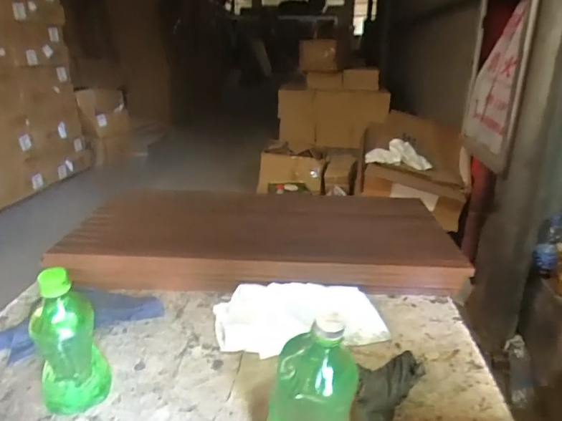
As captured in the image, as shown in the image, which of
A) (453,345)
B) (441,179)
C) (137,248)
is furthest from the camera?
(441,179)

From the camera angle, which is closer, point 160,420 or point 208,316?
point 160,420

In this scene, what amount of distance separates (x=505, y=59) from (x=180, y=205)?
2.023 m

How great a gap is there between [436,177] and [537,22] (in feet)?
3.621

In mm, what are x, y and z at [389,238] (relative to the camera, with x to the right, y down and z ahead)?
(223, 57, 893)

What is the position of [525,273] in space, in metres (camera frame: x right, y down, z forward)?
(1.054, 0.270, 1.871)

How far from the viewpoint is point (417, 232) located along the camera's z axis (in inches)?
36.85

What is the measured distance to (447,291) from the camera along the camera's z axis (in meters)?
0.816

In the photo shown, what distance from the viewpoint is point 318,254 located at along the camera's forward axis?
0.780m

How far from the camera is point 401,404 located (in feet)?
1.843

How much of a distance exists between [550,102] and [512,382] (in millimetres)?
1089

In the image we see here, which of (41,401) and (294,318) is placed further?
(294,318)

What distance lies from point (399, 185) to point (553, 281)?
3.389 feet

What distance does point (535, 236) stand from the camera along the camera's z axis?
1.809m

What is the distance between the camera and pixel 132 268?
2.627 feet

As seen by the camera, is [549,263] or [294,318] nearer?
[294,318]

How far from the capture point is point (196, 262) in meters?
0.788

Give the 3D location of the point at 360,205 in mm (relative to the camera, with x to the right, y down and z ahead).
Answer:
(195, -13, 1060)

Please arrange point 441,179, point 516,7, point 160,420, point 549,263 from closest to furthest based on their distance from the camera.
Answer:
1. point 160,420
2. point 549,263
3. point 516,7
4. point 441,179

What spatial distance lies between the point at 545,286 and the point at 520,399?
44.7cm

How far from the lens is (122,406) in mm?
560

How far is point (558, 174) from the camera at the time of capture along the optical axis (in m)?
1.710

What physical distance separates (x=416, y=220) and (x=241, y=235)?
1.377 ft
